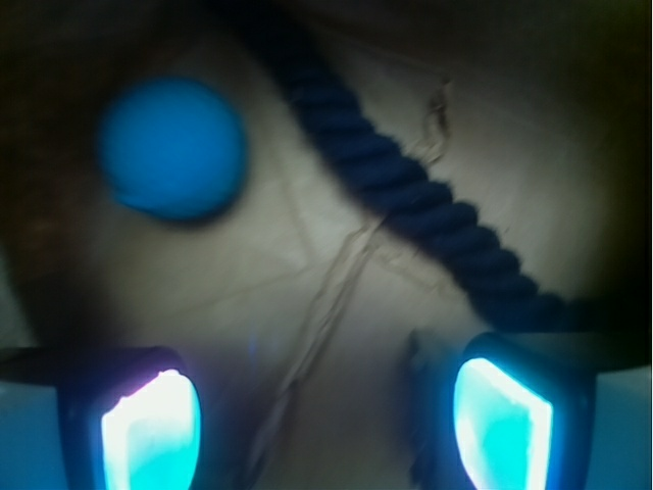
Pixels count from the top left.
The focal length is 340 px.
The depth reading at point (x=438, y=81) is 4.7 inches.
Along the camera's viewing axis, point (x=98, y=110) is 4.8 inches out.
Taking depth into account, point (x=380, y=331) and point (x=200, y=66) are 4.6 inches apart.
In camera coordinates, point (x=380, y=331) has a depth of 4.5 inches.
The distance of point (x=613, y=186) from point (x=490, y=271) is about 2.5 inches.
